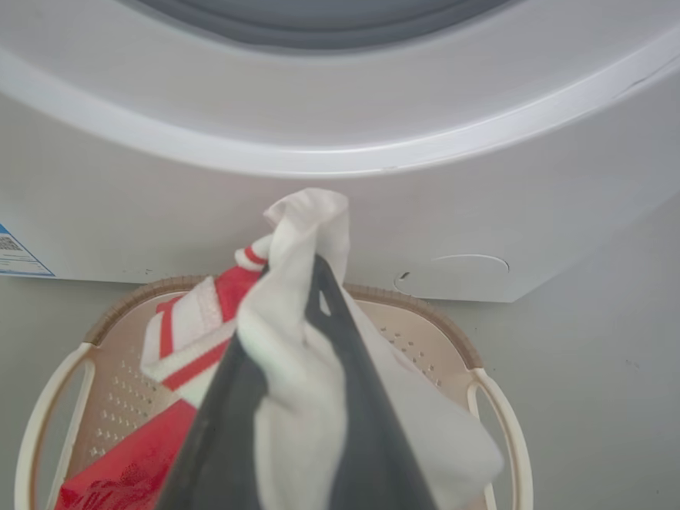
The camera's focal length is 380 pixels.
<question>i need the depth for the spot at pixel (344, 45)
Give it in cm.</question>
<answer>around 20.4 cm</answer>
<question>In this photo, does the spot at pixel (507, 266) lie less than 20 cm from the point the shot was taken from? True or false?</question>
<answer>false</answer>
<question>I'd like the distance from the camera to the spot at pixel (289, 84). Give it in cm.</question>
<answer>around 22.3 cm</answer>
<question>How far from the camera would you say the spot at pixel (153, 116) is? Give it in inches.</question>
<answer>around 9.2 in</answer>
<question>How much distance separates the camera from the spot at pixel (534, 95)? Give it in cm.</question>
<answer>around 23.5 cm</answer>
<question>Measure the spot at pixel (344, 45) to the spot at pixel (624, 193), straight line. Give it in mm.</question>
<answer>around 242 mm</answer>
